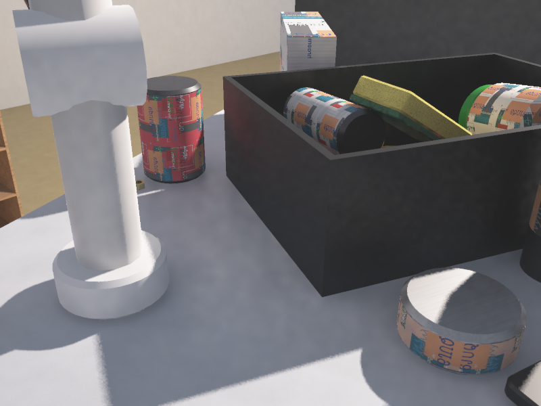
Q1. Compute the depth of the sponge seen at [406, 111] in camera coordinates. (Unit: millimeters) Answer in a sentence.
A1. The camera is separated from the sponge seen at [406, 111] by 470 mm.

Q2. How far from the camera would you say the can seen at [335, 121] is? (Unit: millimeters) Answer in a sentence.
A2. The range from the camera to the can seen at [335, 121] is 507 mm.

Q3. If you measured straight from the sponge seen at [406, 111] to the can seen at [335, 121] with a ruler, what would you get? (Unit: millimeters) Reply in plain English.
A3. Straight-line distance, the sponge seen at [406, 111] to the can seen at [335, 121]: 68 mm.

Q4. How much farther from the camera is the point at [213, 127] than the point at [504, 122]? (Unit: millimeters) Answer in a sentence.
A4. Depth-wise, the point at [213, 127] exceeds the point at [504, 122] by 284 mm.

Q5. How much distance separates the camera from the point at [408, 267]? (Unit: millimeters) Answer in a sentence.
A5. In camera coordinates, the point at [408, 267] has a depth of 464 mm.

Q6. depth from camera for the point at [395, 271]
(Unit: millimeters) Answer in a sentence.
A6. The point at [395, 271] is at a depth of 460 mm.

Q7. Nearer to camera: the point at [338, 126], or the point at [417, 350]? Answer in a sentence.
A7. Checking the point at [338, 126] against the point at [417, 350], the one with less depth is the point at [417, 350].

